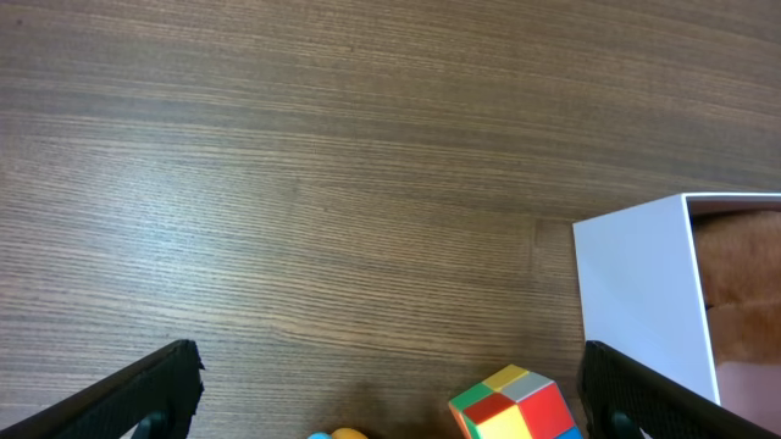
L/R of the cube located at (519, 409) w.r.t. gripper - right
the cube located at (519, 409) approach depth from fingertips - 68 millimeters
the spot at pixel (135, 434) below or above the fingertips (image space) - below
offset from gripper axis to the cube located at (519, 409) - right by 66 millimeters, down by 104 millimeters
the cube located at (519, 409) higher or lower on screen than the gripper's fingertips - lower
